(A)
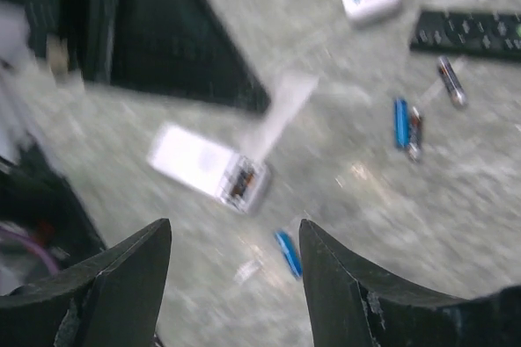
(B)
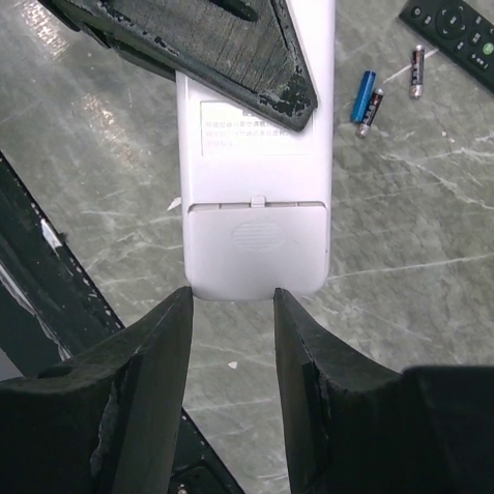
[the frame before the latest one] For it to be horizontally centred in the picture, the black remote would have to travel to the left.
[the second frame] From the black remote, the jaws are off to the left as seen in the photo.
